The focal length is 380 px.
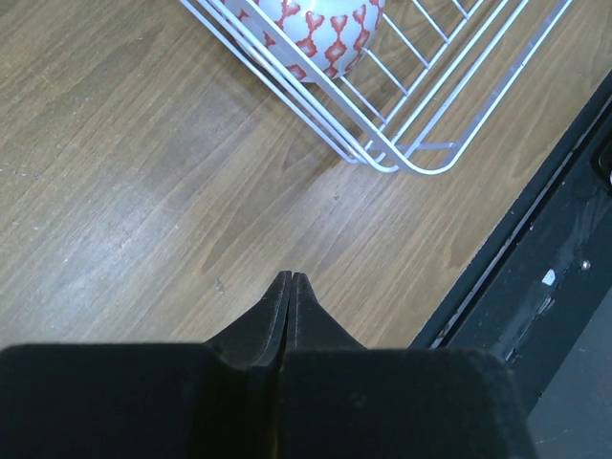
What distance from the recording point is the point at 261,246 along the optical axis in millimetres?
289

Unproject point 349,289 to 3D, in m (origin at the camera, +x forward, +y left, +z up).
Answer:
(0.311, -0.034, -0.046)

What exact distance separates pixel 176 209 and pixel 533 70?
1.148 ft

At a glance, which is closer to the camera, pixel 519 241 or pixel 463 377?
pixel 463 377

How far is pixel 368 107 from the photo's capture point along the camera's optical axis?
0.307 m

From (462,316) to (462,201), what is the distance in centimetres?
10.8

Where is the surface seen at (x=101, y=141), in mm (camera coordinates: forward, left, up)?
(254, 142, 64)

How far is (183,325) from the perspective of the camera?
275 millimetres

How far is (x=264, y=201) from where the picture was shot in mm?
288

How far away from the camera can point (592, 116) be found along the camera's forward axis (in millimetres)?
381

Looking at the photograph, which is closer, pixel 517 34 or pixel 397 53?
pixel 397 53

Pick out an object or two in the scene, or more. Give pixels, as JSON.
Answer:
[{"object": "dish rack", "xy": [382, 154]}]

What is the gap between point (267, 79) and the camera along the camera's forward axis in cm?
25.9

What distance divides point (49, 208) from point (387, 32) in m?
0.290

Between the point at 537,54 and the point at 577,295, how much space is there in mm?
242

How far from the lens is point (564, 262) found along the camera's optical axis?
1.226 feet

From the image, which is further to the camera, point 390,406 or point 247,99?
point 247,99

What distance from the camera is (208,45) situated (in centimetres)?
27.1
